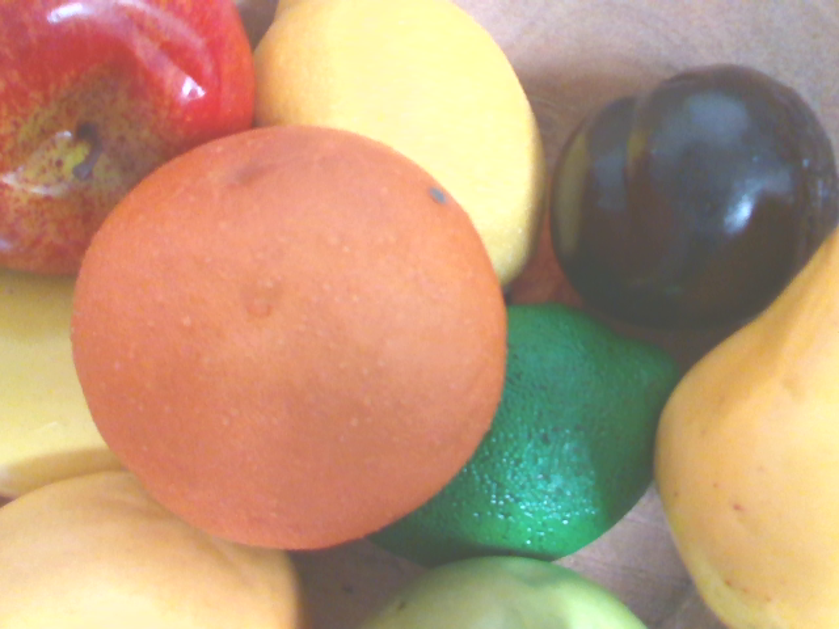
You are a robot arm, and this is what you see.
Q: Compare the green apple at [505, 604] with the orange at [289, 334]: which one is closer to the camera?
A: The orange is closer to the camera.
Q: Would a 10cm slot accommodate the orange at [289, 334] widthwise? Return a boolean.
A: True
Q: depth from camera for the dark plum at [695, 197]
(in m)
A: Its depth is about 0.158m.
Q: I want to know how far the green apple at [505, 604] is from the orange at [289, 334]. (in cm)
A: Best guess: 7.2cm.
